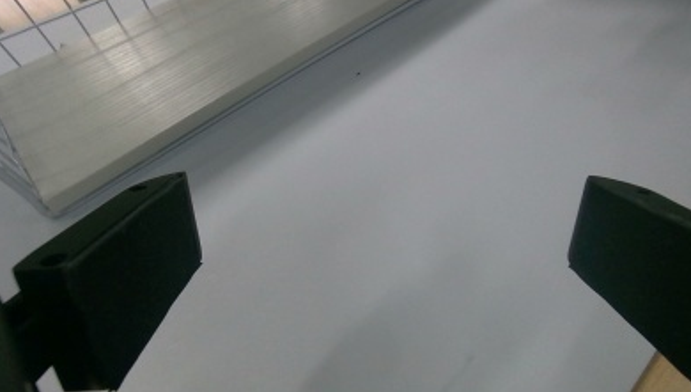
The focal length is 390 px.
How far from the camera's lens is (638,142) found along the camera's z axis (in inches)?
7.76

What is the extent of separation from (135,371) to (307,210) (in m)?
0.098

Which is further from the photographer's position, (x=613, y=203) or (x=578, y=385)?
(x=578, y=385)

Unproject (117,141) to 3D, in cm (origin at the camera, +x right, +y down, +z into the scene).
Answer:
(-12.8, -3.1, 22.0)

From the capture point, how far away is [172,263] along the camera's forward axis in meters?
0.083

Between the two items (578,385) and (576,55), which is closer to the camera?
(578,385)

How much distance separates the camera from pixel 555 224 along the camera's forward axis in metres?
0.173

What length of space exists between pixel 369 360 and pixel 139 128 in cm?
18.1

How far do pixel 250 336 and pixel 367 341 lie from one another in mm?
48

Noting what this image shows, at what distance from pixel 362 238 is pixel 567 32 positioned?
0.709ft

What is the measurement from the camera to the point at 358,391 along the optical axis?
141 millimetres

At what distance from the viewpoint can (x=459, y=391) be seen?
137 mm

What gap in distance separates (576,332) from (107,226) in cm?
15.8

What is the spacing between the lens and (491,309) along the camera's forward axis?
0.153 meters

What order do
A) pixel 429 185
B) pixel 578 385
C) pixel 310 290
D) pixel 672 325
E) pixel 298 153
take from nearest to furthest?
pixel 672 325, pixel 578 385, pixel 310 290, pixel 429 185, pixel 298 153

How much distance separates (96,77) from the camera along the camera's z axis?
0.863 ft

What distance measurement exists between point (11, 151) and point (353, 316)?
219mm

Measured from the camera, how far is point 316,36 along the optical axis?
26.4cm

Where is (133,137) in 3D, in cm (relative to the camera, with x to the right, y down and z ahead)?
(-11.9, -3.3, 22.0)

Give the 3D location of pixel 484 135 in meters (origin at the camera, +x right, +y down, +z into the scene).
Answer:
(0.077, -0.033, 0.211)

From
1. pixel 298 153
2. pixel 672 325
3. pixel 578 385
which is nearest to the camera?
pixel 672 325

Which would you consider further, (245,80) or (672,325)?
(245,80)

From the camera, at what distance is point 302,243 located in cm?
18.2
